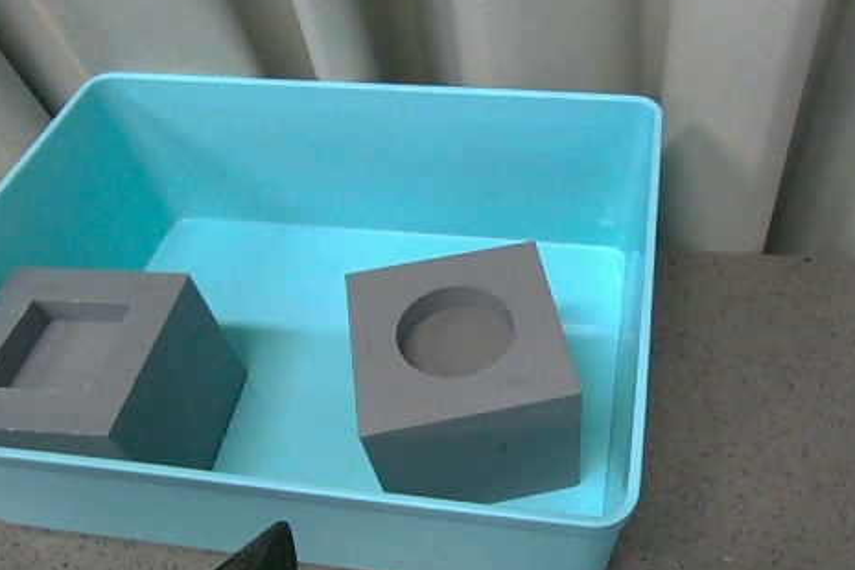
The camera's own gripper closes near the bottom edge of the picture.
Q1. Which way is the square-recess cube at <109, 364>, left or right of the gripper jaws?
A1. Left.

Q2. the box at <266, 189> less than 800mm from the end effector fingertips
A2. Yep.

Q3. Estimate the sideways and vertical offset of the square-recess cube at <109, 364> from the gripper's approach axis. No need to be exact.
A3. 0.18m to the left, 0.08m down.

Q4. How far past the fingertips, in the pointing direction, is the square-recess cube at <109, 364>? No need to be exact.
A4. 0.19m.

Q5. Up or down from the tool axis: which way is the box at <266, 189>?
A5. Down.

